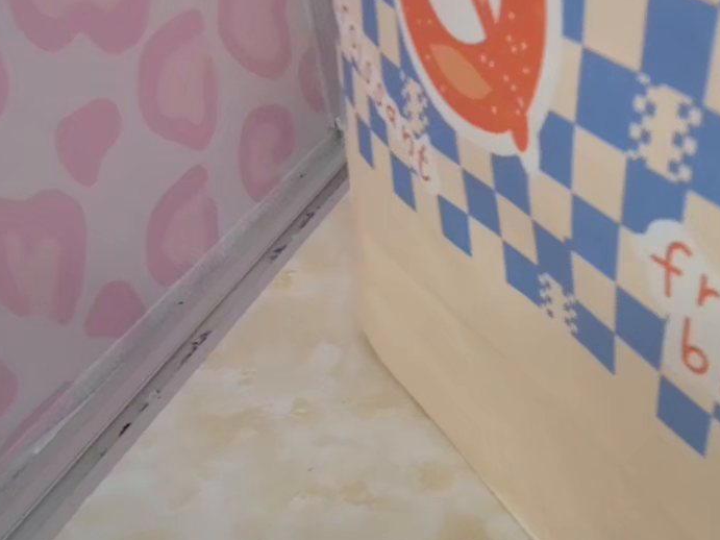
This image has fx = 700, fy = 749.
How much farther than the point at <552, 132> is the point at <96, 152> from the camera in inches?
9.2 in

Depth reading at the point at <429, 199> in inches?
7.5 in

Camera-to-point at <562, 264> range in inches?
5.9 in

Compared with the point at <714, 59>, is the point at <420, 364> farther from the camera? Write 1 for yes and 0 for no.
1

Let me know the depth of the point at <139, 438>. In inches, please.
11.1 in

